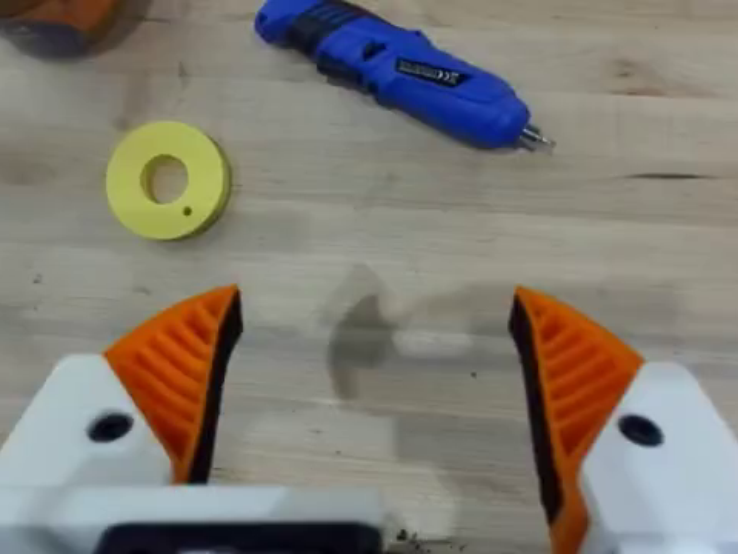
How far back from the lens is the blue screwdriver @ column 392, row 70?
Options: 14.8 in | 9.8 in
14.8 in
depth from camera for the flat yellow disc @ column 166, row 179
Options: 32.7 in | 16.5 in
16.5 in
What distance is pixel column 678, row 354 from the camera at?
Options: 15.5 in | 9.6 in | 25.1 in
15.5 in
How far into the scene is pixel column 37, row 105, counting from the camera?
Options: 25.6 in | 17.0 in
17.0 in
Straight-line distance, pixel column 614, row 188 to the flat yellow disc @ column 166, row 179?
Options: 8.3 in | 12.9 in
12.9 in
